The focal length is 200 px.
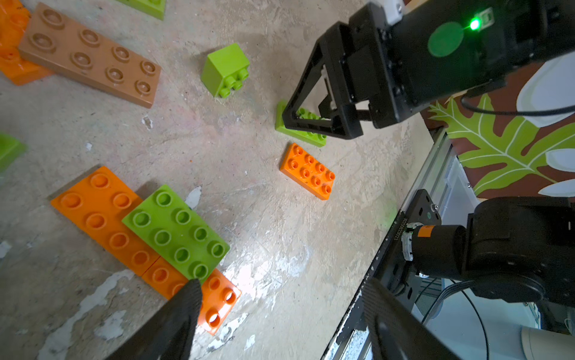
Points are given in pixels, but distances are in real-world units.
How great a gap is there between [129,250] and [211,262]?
0.05 metres

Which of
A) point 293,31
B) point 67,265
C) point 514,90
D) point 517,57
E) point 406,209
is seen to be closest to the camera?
point 517,57

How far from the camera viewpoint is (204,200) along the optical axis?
0.17m

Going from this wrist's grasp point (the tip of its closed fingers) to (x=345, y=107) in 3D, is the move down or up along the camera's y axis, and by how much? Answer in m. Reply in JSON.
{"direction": "up", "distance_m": 0.094}

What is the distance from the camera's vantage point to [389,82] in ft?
0.37

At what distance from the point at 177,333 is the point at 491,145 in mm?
592

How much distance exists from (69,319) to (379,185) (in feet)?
1.07

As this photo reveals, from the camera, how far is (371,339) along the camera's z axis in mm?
87

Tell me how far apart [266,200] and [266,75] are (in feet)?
0.42

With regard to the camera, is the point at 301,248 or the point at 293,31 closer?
the point at 301,248

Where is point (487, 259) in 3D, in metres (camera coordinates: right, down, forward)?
(0.201, 0.076, 0.199)

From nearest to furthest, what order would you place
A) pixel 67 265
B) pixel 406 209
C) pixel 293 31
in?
1. pixel 67 265
2. pixel 293 31
3. pixel 406 209

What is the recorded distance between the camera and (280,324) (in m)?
0.18

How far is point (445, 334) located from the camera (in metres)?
0.31

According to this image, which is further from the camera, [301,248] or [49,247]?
[301,248]

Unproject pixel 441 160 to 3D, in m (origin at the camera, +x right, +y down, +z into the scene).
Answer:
(0.326, -0.033, 0.418)

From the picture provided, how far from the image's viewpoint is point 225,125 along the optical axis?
7.32 inches

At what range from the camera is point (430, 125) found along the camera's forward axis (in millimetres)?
474

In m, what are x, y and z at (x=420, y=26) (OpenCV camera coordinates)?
(0.079, -0.082, 0.117)

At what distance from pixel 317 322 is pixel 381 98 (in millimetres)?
200

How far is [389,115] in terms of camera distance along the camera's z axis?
0.388 feet

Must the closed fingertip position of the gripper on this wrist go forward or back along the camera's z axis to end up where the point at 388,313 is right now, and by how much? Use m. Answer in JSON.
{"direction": "back", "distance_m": 0.020}

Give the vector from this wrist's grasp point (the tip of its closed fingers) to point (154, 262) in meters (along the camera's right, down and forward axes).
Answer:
(-0.086, 0.002, 0.038)

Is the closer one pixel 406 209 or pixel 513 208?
pixel 513 208

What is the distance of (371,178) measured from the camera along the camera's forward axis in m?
0.29

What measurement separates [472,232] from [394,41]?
219 millimetres

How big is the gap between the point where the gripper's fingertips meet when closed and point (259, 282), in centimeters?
9.3
